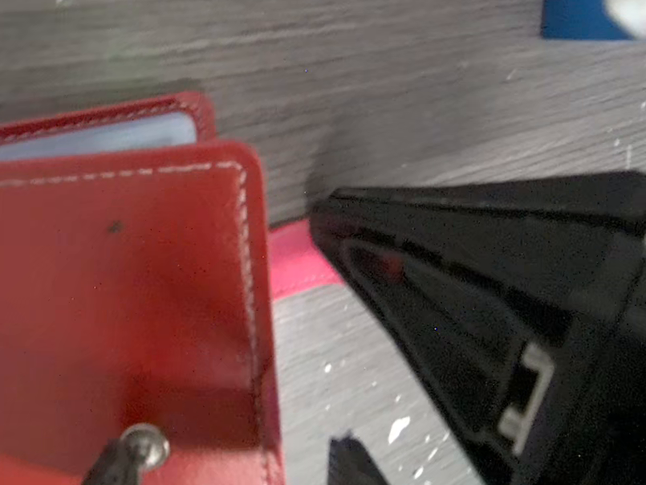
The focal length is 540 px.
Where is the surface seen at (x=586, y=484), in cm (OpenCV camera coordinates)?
(4.1, 3.6, 10.4)

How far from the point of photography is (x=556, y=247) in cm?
11.1

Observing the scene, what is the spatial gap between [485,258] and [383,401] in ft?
0.36

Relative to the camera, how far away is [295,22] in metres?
0.14

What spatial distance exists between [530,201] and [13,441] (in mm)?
112

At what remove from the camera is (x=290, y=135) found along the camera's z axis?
0.490ft

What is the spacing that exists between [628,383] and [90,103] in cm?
11.2

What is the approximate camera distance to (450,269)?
0.12 meters

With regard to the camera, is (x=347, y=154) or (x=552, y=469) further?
(x=347, y=154)

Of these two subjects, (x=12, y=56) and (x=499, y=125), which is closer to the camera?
(x=12, y=56)

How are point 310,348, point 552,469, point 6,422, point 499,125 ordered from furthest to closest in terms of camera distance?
point 499,125 → point 310,348 → point 552,469 → point 6,422

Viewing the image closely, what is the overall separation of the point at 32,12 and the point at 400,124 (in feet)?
0.37

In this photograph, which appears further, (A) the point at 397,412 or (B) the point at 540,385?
(A) the point at 397,412

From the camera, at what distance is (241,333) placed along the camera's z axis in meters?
0.09

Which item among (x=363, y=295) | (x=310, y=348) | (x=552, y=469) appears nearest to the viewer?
(x=552, y=469)

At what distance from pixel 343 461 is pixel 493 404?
0.05m

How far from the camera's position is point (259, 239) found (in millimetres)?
91

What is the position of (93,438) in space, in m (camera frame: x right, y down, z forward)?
(-0.042, 0.033, 0.095)

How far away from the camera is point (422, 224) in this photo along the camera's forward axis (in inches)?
5.05

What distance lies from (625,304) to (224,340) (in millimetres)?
65

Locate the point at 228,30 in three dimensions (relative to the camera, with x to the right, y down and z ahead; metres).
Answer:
(-0.024, -0.050, 0.128)

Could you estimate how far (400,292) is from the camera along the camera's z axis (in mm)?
148

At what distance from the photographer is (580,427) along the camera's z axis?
109 mm
